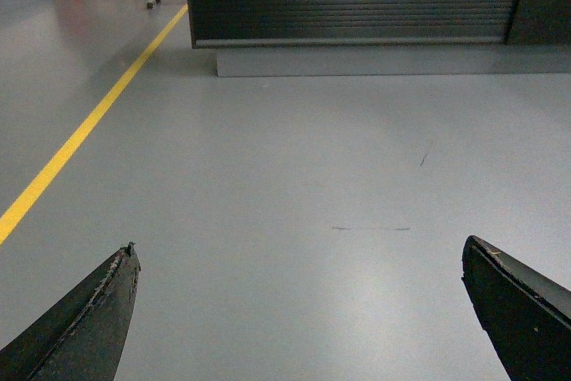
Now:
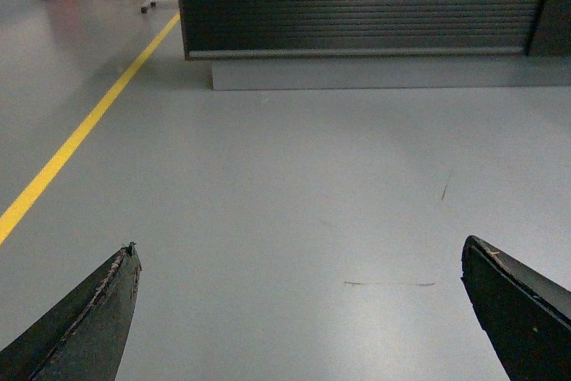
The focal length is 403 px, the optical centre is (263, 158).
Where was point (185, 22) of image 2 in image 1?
[193, 13]
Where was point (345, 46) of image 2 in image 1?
[339, 35]
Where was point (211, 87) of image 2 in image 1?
[216, 74]
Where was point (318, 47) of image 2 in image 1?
[314, 36]
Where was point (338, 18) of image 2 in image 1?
[333, 9]
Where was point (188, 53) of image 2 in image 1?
[195, 42]
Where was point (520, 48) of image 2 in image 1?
[500, 37]
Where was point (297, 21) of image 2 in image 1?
[295, 12]
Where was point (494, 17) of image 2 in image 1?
[475, 9]
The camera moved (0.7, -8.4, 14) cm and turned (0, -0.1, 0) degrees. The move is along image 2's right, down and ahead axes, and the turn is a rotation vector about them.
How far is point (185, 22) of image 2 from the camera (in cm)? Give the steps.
In image 1: (193, 13)
Lens distortion: small
Corrected for the turn = (193, 13) rotated by (0, 0.1, 0) degrees = (194, 13)
Parallax in x = 194 - 185 = 9 px, too small to triangulate
Depth by eye ≈ 152.9 cm
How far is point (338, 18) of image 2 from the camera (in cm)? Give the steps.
In image 1: (333, 9)
Lens distortion: small
Corrected for the turn = (333, 9) rotated by (0, 0.1, 0) degrees = (334, 9)
Parallax in y = 9 - 18 = -9 px, too small to triangulate
Depth by eye ≈ 152.1 cm
